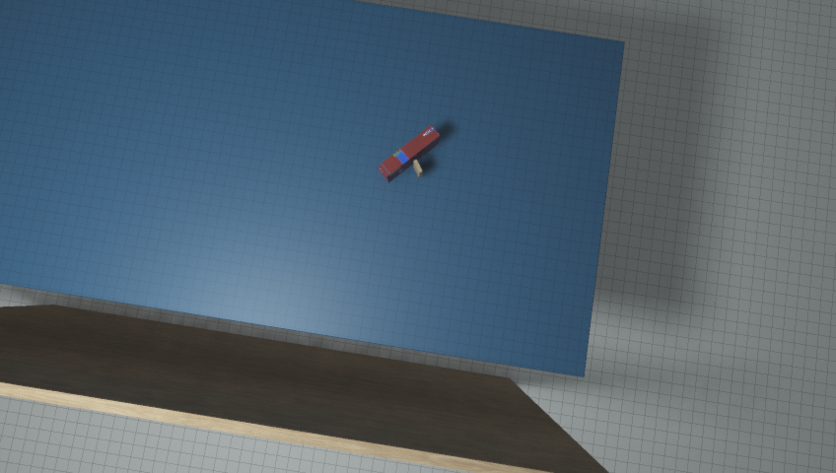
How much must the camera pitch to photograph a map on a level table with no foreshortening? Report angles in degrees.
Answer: 6
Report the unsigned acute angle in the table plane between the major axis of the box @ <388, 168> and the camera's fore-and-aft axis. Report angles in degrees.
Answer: 49
